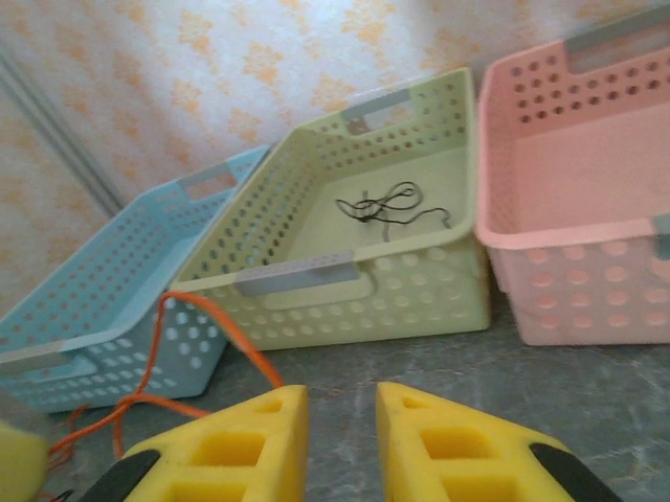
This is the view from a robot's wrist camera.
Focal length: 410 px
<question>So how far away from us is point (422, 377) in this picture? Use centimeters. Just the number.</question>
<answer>23.9</answer>
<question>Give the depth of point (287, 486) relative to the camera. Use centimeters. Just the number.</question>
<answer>6.6</answer>
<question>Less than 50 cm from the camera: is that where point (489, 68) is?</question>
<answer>yes</answer>
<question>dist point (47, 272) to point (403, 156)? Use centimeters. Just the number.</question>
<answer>60.9</answer>
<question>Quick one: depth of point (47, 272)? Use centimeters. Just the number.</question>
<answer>67.1</answer>
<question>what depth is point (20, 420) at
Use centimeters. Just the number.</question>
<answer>37.5</answer>
